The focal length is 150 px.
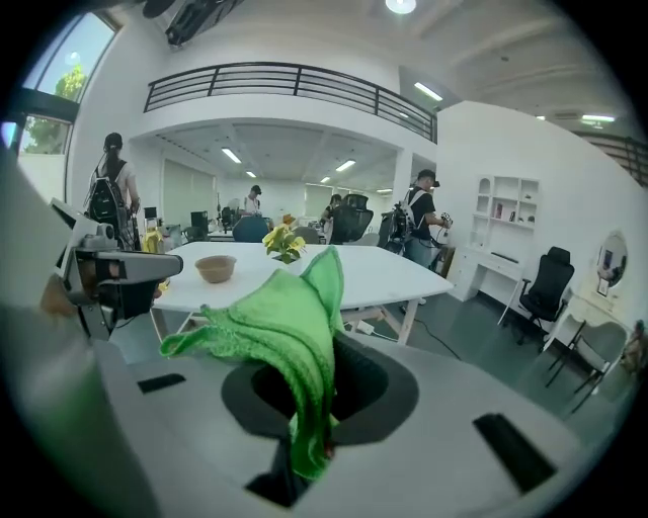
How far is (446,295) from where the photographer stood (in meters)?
1.82

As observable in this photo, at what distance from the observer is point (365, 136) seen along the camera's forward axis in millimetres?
2062

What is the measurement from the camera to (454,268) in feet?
5.88

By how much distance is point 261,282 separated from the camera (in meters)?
0.39

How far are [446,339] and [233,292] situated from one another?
5.333 ft

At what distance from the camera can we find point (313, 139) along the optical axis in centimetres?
269.0

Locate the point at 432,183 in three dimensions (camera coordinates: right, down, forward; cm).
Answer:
(110.4, -74.0, 127.1)

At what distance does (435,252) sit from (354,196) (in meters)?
1.75

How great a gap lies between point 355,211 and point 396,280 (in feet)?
3.87

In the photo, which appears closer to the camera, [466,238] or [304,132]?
[466,238]

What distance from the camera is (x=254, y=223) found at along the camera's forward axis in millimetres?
1651

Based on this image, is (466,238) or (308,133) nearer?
(466,238)

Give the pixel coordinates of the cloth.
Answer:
(290, 335)

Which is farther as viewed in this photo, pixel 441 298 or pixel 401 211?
pixel 441 298

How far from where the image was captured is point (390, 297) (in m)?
0.38

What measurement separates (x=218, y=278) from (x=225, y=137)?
12.747 ft

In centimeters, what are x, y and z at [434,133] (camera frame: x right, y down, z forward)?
(236.0, -263.1, 227.8)

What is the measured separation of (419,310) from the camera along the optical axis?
4.953 ft
